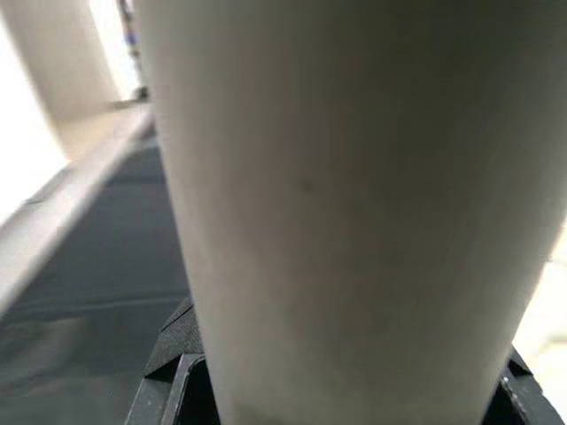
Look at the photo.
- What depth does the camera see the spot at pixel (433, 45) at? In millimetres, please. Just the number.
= 34
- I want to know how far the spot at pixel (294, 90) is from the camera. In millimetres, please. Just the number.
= 37
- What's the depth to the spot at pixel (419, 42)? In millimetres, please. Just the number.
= 34
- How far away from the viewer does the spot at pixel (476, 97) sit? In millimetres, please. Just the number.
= 36
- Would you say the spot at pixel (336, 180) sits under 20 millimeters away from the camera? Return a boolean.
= false
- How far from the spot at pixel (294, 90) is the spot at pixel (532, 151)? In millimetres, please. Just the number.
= 28
